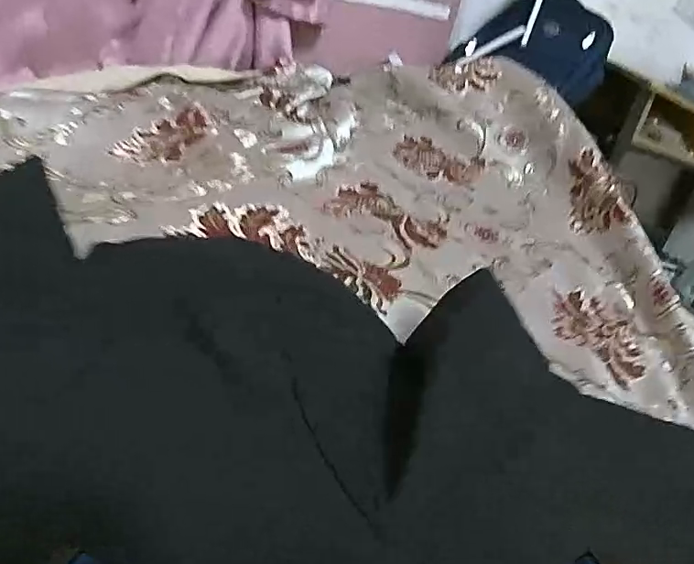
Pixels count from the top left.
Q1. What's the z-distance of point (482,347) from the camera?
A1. Roughly 28.4 cm

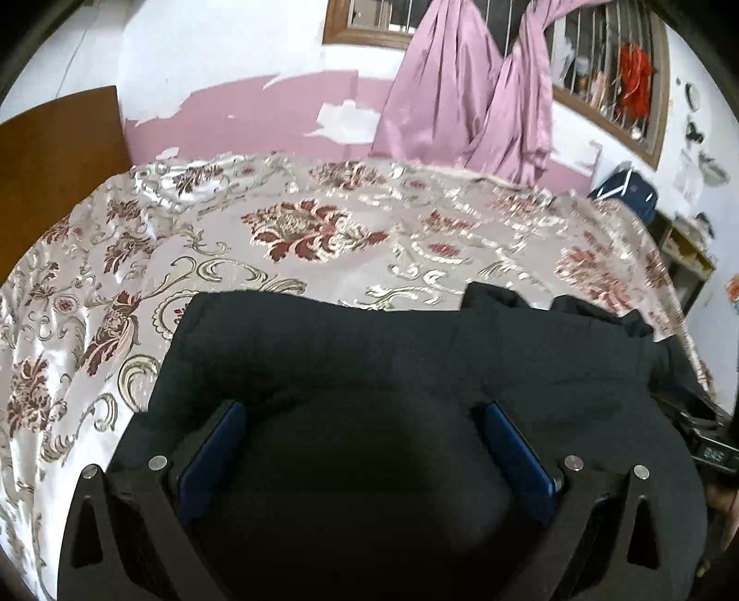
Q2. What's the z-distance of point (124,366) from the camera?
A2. Roughly 15.2 cm

